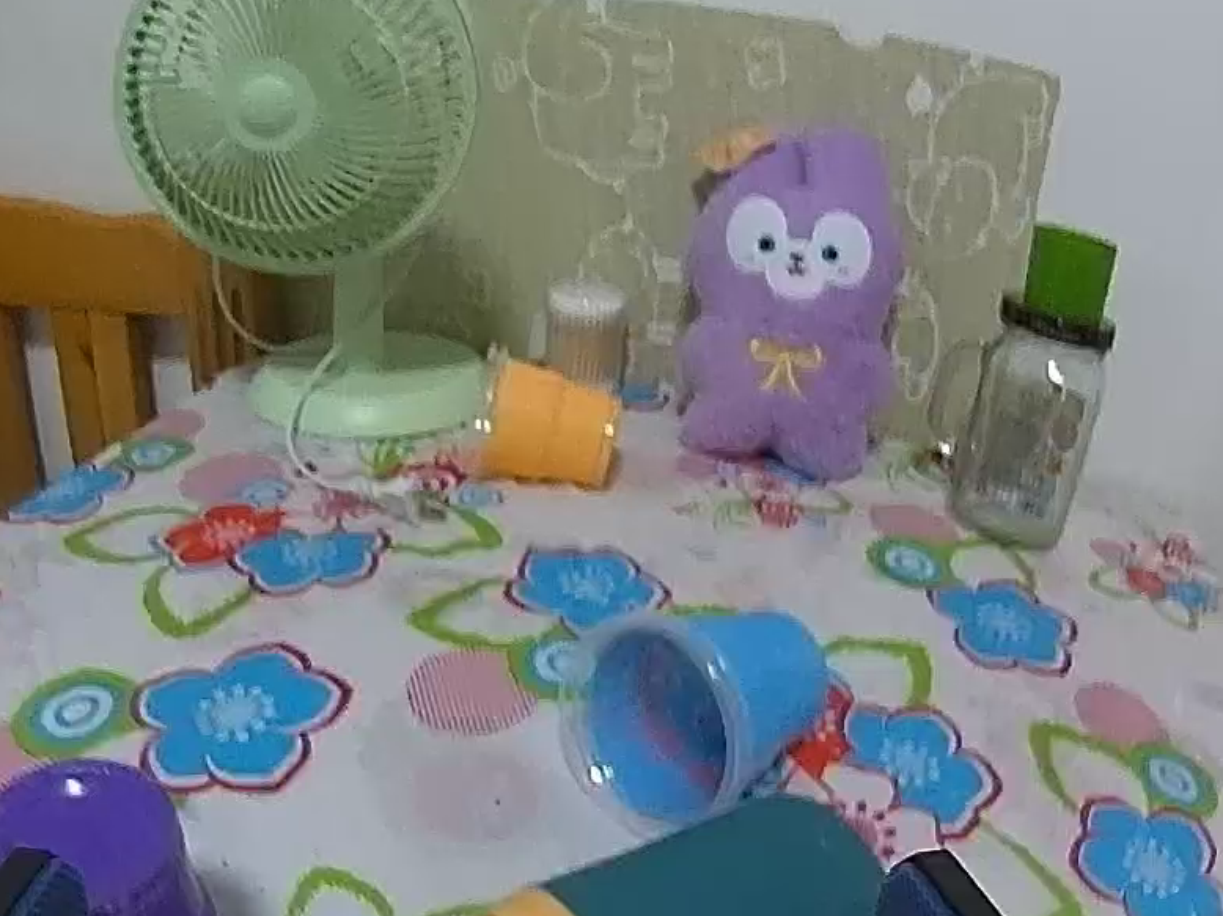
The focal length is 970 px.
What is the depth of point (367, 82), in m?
0.459
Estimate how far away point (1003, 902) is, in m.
0.287
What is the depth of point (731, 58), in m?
0.561
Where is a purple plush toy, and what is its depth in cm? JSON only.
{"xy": [797, 250], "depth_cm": 53.9}
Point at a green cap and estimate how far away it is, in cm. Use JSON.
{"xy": [1068, 264], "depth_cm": 43.7}
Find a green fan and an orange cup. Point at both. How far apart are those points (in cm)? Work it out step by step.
Green fan: pixel (299, 73), depth ≈ 45.1 cm
Orange cup: pixel (552, 428), depth ≈ 52.0 cm
Offset in the image plane ≈ 22.7 cm
Depth offset = 52.0 - 45.1 = 6.9 cm
Straight-line distance = √(offset in the image plane² + depth offset²) = √(22.7² + 6.9²) = 23.7 cm
